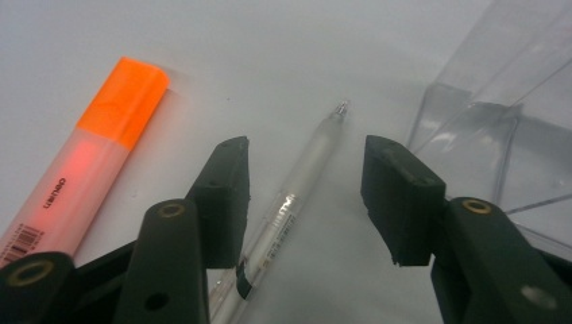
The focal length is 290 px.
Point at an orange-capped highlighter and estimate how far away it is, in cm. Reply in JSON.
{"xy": [87, 182], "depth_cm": 11.6}
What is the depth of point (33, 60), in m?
0.153
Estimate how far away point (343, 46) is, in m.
0.159
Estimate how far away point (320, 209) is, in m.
0.127
